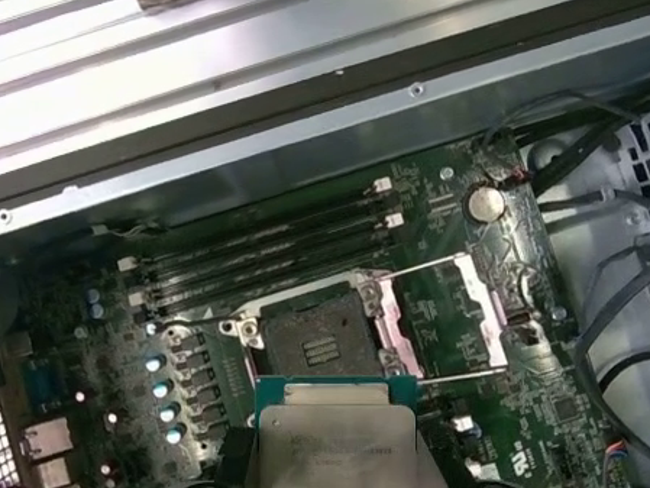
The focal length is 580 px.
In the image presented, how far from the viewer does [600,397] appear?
32.0 cm

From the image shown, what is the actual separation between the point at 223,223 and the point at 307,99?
6.26 inches

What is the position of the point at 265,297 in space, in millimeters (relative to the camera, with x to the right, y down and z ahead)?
(-34, 30, 326)

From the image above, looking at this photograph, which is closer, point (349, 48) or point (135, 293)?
point (135, 293)

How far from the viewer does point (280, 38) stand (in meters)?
0.360

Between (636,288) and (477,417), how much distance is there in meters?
0.112

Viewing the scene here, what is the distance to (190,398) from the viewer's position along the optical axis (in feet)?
1.057

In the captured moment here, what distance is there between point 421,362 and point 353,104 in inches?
7.34

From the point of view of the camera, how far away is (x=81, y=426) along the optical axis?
31.3 cm

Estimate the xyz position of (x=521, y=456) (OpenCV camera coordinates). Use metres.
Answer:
(0.110, 0.119, 0.325)

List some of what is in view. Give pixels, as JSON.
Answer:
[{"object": "cpu cover", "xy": [487, 313]}]

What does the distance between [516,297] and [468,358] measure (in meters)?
0.044

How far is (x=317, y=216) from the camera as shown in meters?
0.328

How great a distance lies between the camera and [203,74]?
1.178 feet

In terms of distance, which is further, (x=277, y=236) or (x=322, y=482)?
(x=277, y=236)

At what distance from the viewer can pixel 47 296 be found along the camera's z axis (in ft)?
1.068

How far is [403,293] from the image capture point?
1.079 feet

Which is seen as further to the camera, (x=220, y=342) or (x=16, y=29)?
(x=16, y=29)
